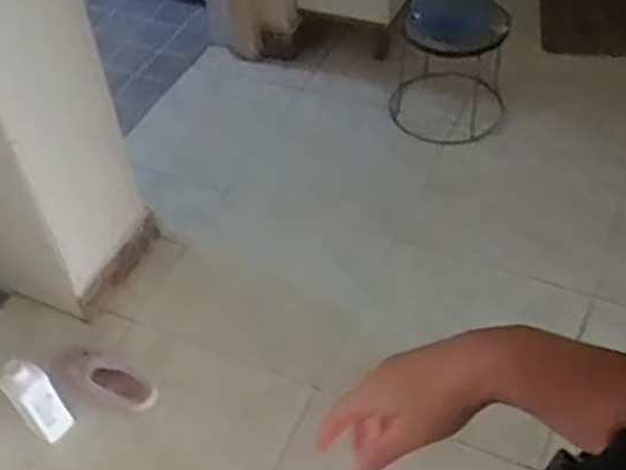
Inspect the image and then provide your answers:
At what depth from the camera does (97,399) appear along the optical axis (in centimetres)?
168.0

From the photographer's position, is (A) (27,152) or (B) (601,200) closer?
(A) (27,152)

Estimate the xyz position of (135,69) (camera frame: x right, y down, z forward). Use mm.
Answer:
(-594, -547, 2594)

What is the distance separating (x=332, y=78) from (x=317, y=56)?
7.12 inches

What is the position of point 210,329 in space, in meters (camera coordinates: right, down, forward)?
(-0.243, 0.222, 1.804)

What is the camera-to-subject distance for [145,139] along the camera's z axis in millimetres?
2156

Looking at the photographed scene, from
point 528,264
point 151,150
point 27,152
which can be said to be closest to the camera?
point 27,152

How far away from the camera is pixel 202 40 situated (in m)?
2.58

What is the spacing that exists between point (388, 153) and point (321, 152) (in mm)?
209

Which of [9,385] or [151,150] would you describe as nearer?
[9,385]

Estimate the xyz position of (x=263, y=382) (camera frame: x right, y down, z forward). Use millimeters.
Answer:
(-111, 329, 1710)

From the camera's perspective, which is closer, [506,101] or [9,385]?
[9,385]

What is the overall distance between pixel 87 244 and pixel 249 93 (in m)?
0.85

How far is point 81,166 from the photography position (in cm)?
164.6

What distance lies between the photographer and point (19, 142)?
1.47 meters

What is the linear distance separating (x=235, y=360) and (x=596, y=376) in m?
1.34

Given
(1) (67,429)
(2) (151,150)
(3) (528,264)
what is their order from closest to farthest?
(1) (67,429) < (3) (528,264) < (2) (151,150)

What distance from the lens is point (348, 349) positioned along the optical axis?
167.7cm

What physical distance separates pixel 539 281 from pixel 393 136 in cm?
63.4

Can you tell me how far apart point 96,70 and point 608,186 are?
126.8cm

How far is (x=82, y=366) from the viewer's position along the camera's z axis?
1.68 meters

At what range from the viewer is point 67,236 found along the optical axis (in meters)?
1.69

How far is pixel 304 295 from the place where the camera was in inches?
68.14
